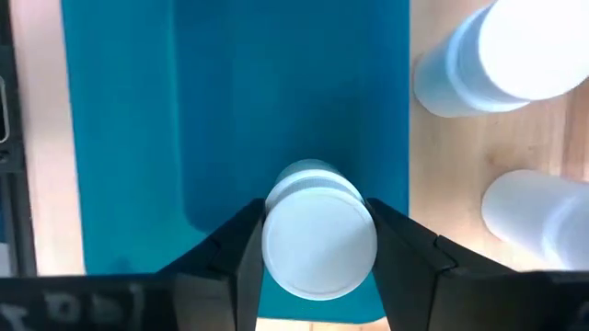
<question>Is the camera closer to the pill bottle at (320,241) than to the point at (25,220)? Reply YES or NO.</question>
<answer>YES</answer>
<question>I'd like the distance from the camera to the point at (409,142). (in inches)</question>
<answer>It's about 6.5in away.</answer>
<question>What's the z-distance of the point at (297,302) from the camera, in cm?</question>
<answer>Around 17.4cm.</answer>
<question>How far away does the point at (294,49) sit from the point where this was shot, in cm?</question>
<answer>16.6cm from the camera.</answer>
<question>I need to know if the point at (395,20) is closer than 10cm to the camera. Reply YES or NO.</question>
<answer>NO</answer>
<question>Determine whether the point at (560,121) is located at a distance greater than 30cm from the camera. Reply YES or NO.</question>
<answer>NO</answer>
